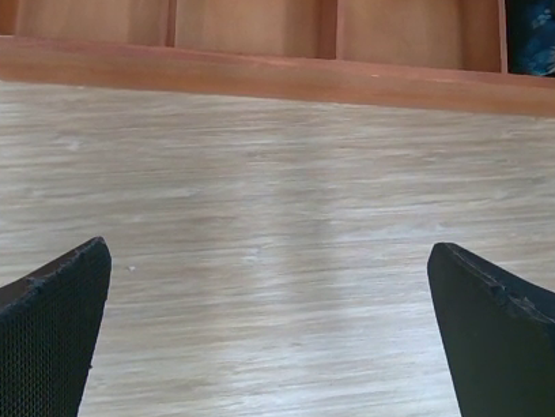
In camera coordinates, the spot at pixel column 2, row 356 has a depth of 0.09 metres.
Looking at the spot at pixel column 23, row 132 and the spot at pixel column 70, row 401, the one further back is the spot at pixel column 23, row 132.
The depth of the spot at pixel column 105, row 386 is 0.27 metres.
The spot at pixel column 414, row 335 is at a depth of 0.29 metres.
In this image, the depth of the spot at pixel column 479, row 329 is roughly 0.12 metres.
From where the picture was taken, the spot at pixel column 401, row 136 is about 0.30 metres away.
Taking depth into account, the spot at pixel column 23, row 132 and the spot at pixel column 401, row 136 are 0.21 metres apart.
